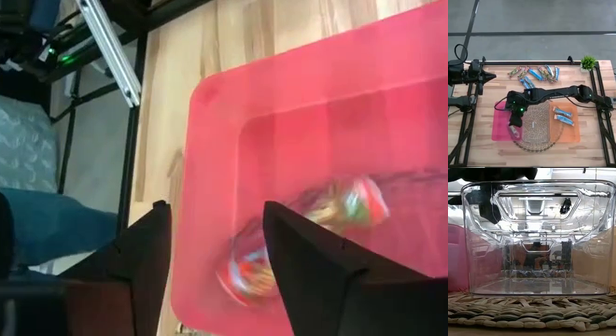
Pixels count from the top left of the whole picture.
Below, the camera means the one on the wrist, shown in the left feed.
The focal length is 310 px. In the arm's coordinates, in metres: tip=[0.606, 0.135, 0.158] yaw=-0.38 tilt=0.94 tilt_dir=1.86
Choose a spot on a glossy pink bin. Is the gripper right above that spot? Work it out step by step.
Glossy pink bin: at (290, 84)
Spot straight below the gripper: (344, 242)
Error right in the picture ≈ -0.014 m
Error up in the picture ≈ 0.121 m
Picture right, in the arm's axes = (cos(yaw), sin(yaw)) = (cos(-0.38), sin(-0.38)) = (0.929, -0.371)
Picture up, in the arm's axes = (-sin(yaw), cos(yaw)) = (0.371, 0.929)
Move = error right × picture right + error up × picture up = -0.014 × (0.929, -0.371) + 0.121 × (0.371, 0.929) = (0.032, 0.118) m
New position = tip + move = (0.606, 0.135) + (0.032, 0.118) = (0.638, 0.253) m
Length of the move = √(0.032² + 0.118²) = 0.122 m
Lined up (within 0.02 m)? 0.122 ≥ 0.02, so no
